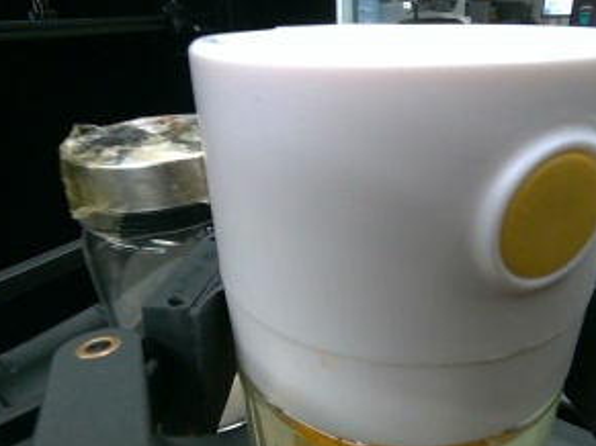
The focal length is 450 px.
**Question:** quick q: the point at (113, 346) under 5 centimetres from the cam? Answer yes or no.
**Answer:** no

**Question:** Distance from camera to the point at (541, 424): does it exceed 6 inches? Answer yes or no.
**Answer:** no

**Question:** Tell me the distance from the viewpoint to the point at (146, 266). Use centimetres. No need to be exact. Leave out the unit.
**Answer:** 16

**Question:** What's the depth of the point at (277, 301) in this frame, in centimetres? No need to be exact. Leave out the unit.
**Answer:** 6

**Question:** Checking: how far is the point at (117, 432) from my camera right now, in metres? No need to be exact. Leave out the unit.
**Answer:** 0.05

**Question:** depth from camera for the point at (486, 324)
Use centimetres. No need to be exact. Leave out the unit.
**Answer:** 5

